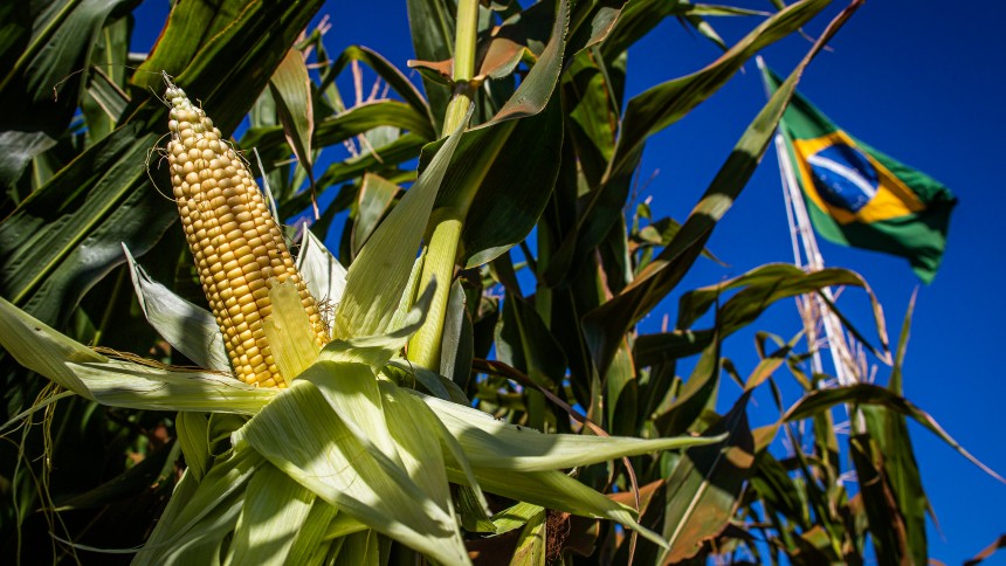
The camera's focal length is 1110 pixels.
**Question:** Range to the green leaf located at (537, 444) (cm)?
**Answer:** Roughly 54.4 cm from the viewpoint.

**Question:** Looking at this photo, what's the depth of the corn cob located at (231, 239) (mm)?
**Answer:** 591 mm.

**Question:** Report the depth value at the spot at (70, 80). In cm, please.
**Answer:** It's about 69.8 cm away.

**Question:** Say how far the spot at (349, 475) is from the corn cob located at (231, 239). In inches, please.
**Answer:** Looks like 5.7 in.

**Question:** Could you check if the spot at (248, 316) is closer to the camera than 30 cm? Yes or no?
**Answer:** No.

